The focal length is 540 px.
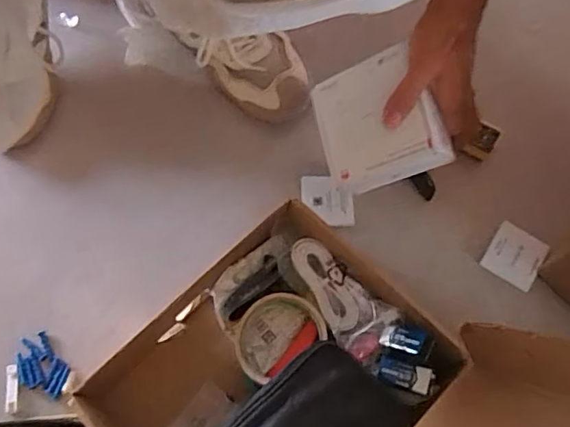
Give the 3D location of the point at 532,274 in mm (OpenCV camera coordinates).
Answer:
(262, 66, 603)

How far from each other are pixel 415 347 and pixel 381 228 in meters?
0.21

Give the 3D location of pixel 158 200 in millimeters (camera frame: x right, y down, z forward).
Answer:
(-151, -16, 638)

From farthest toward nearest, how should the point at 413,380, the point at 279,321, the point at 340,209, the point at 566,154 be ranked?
the point at 566,154
the point at 340,209
the point at 279,321
the point at 413,380

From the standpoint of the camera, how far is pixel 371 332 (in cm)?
53.2

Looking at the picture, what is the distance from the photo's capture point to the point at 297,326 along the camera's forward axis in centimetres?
54.0

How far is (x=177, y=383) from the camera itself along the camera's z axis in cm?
52.9

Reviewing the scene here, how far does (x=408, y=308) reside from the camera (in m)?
0.52

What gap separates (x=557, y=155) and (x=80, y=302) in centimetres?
72.7

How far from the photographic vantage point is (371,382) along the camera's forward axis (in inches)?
19.13

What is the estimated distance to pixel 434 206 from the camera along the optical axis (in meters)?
0.66

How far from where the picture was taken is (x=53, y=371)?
519 millimetres

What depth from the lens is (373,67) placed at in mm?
542

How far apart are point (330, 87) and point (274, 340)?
0.26 metres

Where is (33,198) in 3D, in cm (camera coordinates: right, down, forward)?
(-28.7, -1.8, 59.9)

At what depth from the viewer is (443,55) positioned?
0.50 meters

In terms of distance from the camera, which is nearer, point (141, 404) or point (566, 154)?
point (141, 404)

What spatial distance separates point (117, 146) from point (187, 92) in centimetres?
11.6

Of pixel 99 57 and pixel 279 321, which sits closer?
pixel 279 321

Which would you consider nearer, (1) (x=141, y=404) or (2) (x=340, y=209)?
(1) (x=141, y=404)

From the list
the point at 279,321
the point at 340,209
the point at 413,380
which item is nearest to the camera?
the point at 413,380

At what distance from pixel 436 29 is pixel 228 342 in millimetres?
349
